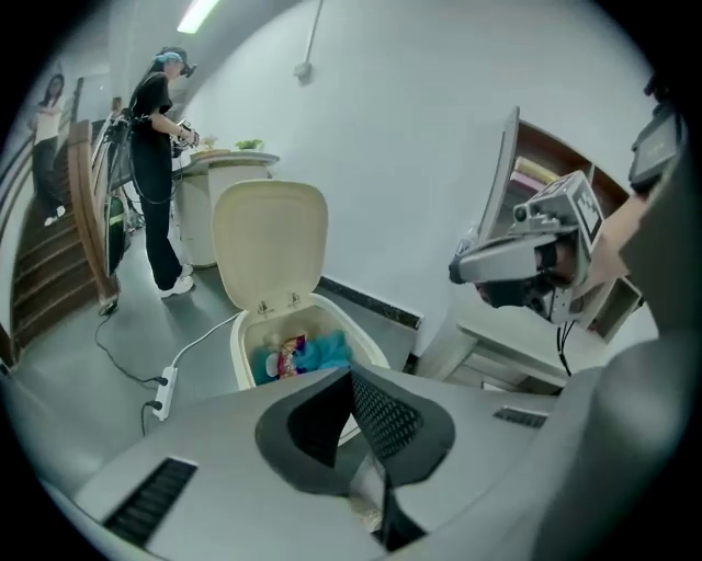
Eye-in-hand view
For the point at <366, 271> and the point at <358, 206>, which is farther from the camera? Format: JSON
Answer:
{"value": "point at <366, 271>"}
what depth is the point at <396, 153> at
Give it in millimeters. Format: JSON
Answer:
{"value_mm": 576}
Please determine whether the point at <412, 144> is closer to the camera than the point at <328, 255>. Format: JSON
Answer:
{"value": true}
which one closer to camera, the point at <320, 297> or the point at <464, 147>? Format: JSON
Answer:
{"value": "point at <320, 297>"}
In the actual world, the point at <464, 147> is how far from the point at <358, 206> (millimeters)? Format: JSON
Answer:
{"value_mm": 520}
